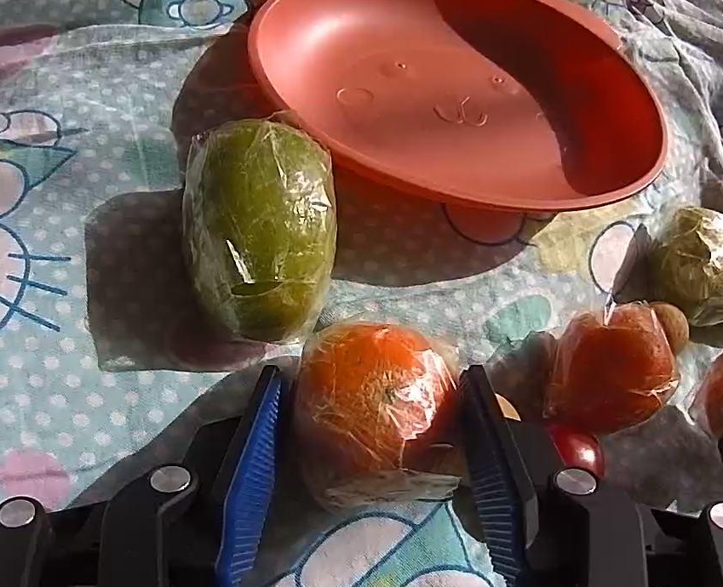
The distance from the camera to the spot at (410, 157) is 170 mm.
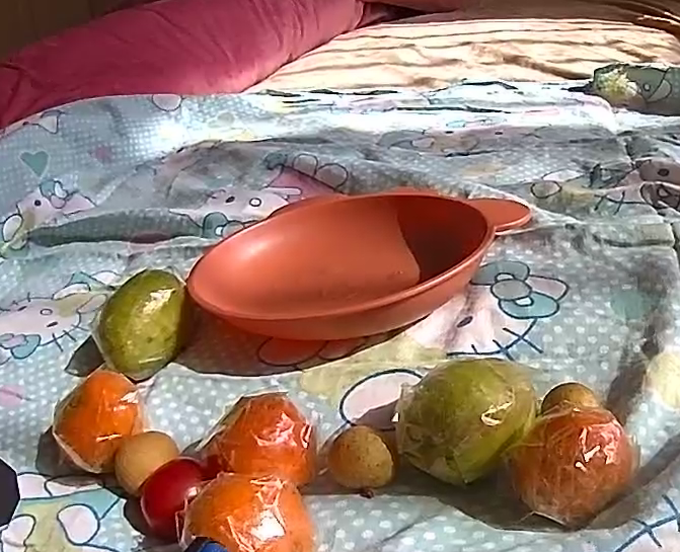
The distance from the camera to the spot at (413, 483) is 206 mm.
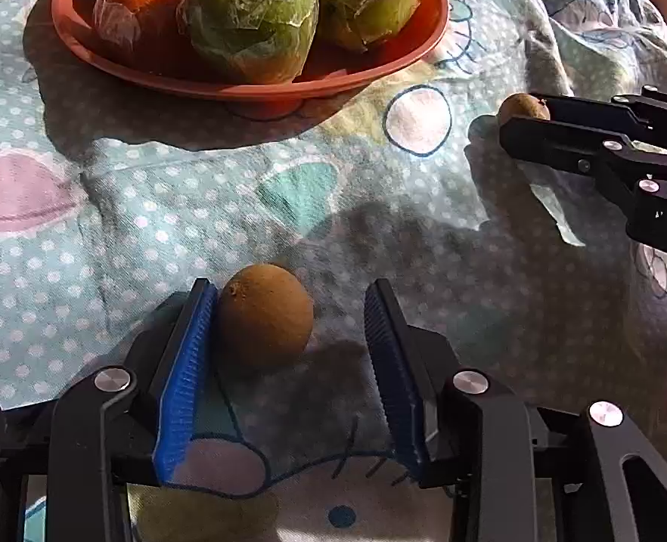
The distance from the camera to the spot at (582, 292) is 150 mm.
